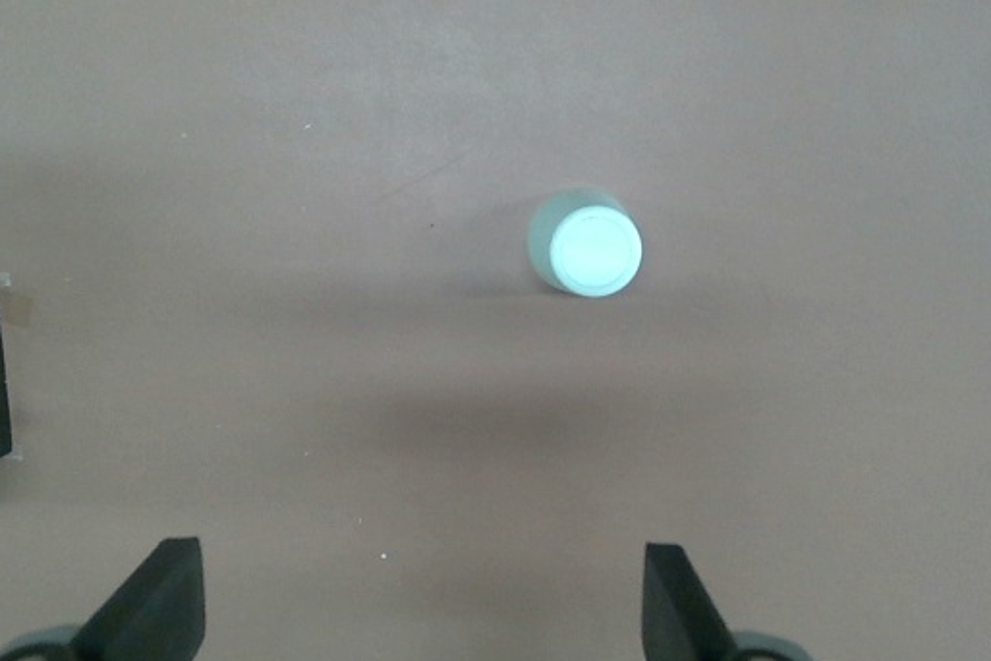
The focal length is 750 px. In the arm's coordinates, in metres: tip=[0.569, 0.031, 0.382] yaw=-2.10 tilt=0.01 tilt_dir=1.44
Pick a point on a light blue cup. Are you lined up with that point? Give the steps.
Light blue cup: pixel (584, 246)
Going straight down, the gripper lands at: (466, 307)
Error right in the picture ~ 0.073 m
Error up in the picture ~ 0.050 m
Picture right, in the arm's axes = (cos(yaw), sin(yaw)) = (cos(-2.10), sin(-2.10)) = (-0.505, -0.863)
Picture up, in the arm's axes = (-sin(yaw), cos(yaw)) = (0.863, -0.505)
Move = error right * picture right + error up * picture up = 0.073 * (-0.505, -0.863) + 0.050 * (0.863, -0.505) = (0.006, -0.088) m
New position = tip + move = (0.569, 0.031) + (0.006, -0.088) = (0.575, -0.057) m
Length of the move = sqrt(0.006**2 + (-0.088)**2) = 0.088 m
Lined up (within 0.02 m)? 0.088 >= 0.02, so no
